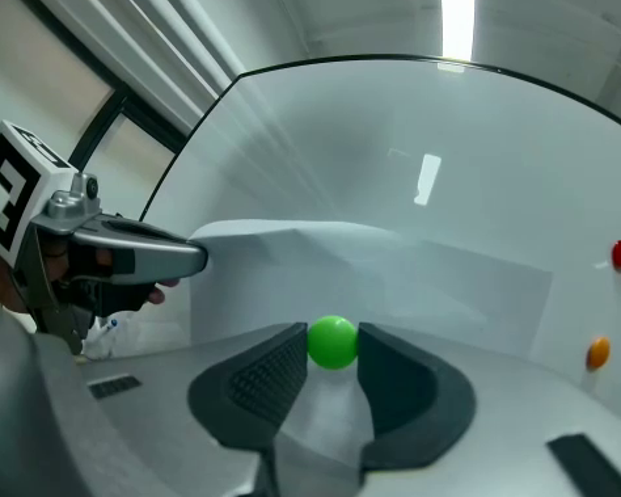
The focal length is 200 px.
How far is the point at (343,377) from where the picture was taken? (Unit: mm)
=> 156
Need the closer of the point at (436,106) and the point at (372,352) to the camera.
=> point at (372,352)
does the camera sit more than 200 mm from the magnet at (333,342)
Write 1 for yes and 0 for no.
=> 0
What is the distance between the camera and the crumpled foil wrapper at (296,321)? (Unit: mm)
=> crumpled foil wrapper not found
